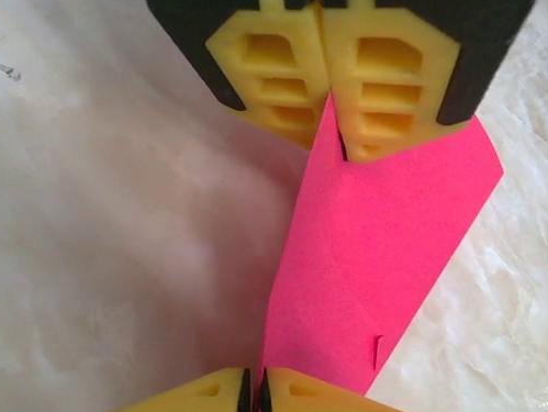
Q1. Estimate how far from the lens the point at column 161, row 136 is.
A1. roughly 13.3 cm

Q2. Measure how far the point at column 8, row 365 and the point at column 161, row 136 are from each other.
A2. roughly 7.5 cm

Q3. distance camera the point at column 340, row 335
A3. roughly 12.8 cm

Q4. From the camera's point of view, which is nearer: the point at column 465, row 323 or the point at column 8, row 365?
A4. the point at column 8, row 365

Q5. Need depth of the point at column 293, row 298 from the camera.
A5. roughly 11.2 cm

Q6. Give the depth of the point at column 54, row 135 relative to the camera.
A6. roughly 11.3 cm

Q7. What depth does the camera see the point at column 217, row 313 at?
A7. roughly 12.0 cm

